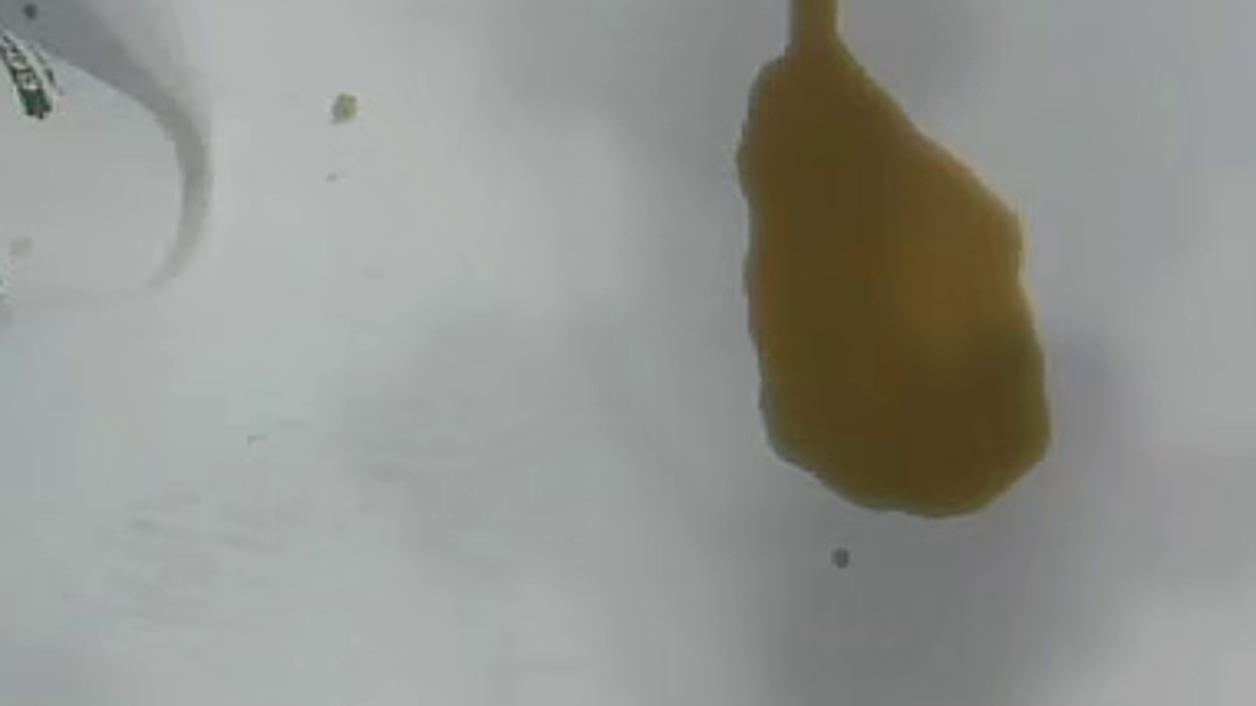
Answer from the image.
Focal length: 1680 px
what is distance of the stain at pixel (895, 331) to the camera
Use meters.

0.343 meters

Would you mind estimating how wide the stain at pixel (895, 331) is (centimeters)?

5.7 centimeters

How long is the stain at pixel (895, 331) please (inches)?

3.7 inches

